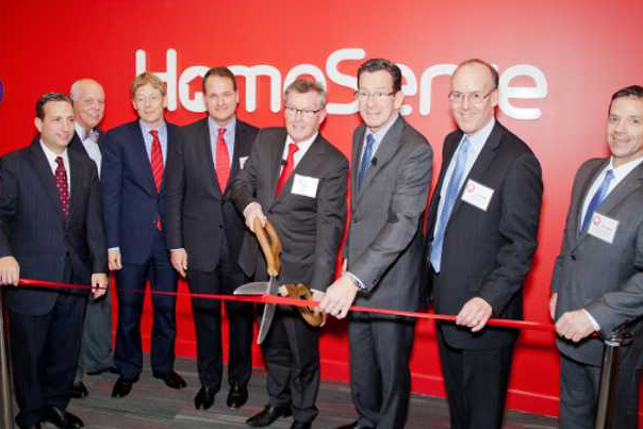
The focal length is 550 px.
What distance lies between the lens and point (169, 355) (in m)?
3.92

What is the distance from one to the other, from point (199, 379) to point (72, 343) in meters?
0.88

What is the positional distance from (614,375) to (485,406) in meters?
0.70

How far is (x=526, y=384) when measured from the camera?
3747 mm

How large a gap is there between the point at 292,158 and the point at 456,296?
44.6 inches

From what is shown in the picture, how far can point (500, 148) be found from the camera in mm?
2428

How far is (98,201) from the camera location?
3263mm

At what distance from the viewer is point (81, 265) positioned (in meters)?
3.18

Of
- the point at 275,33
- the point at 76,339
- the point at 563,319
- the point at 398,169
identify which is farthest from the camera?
the point at 275,33

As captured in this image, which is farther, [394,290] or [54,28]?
[54,28]

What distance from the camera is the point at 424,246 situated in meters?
2.79

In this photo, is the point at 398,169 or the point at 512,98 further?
the point at 512,98

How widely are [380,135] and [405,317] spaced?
947 mm

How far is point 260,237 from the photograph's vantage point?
2688mm

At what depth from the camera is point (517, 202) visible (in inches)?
92.3

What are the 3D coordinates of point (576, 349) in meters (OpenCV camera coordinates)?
(1.11, 0.59, 2.39)

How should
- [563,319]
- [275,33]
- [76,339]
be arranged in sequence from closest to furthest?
[563,319]
[76,339]
[275,33]

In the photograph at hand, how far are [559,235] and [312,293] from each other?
1.73m

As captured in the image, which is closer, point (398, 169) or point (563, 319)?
point (563, 319)

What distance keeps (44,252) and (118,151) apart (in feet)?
2.73

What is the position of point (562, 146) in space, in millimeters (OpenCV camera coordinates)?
(1513, -428, 3444)

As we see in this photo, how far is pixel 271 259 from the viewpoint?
8.67 feet

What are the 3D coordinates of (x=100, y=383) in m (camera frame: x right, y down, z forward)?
(-1.57, 1.20, 3.91)
